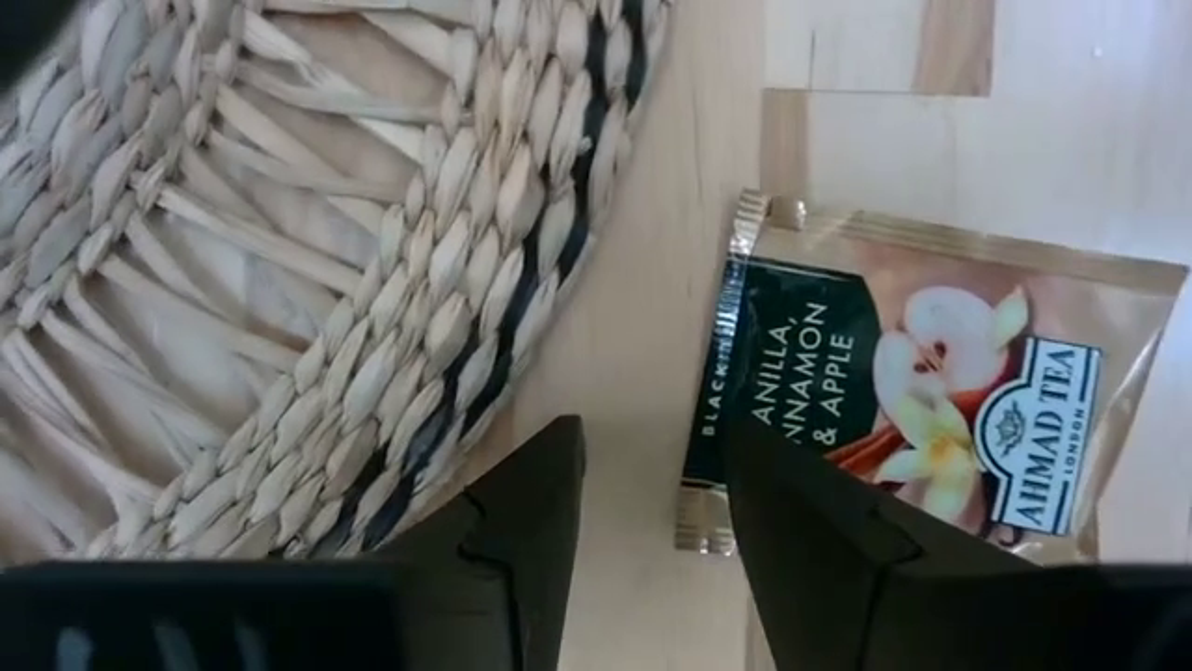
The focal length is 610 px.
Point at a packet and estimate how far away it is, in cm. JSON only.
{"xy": [937, 347], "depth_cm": 10.0}
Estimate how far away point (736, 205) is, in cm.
9.8
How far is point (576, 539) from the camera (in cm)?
10.2
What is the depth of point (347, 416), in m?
0.092
